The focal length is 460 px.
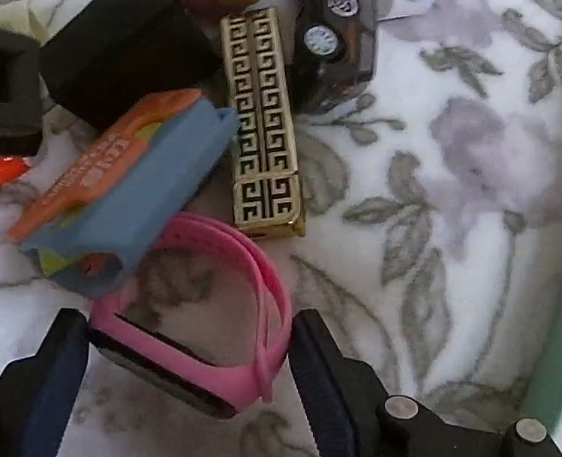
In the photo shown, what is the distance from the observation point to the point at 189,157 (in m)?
0.121

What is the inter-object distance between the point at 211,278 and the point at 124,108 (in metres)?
0.062

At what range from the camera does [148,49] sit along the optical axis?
0.417ft

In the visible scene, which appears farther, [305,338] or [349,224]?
[349,224]

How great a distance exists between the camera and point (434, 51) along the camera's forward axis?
17.0 cm

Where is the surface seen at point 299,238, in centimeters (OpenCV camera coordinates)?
(0.6, 0.3, 14.7)

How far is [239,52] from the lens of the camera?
0.147 m

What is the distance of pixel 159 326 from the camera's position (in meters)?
0.138

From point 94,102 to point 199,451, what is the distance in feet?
0.371

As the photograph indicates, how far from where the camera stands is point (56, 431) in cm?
8.1

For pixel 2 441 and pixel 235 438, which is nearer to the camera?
pixel 2 441

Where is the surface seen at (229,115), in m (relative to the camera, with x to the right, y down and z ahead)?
(-0.014, -0.033, 0.132)

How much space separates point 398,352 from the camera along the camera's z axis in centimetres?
13.8

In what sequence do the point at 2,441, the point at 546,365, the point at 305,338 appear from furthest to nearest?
1. the point at 546,365
2. the point at 305,338
3. the point at 2,441

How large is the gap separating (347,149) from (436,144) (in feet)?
0.111

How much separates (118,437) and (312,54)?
0.431 feet

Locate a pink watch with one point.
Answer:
(196, 344)

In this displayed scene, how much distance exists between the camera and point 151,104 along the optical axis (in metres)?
0.133
